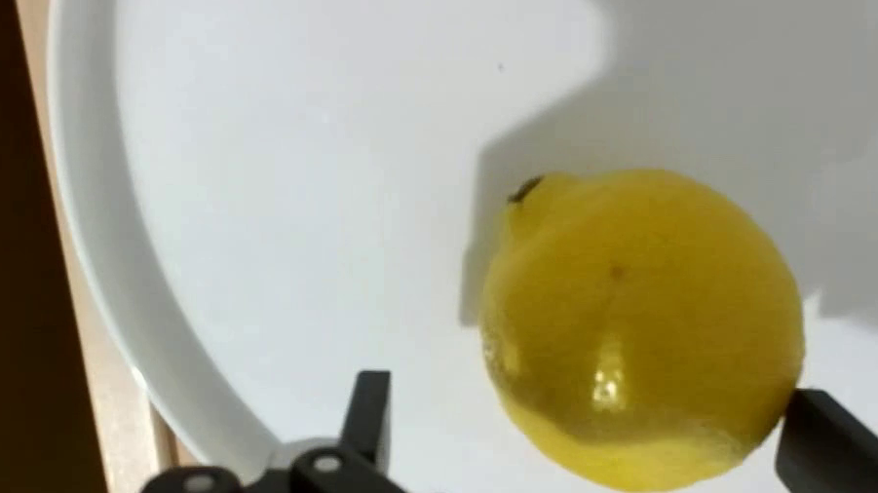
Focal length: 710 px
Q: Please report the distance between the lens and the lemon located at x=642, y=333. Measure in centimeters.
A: 13.5 cm.
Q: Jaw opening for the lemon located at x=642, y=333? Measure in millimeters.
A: 66 mm wide.
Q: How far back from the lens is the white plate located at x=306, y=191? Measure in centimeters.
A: 17.4 cm from the camera.
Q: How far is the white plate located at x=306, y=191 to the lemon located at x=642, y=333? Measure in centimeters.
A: That's roughly 8.9 cm.
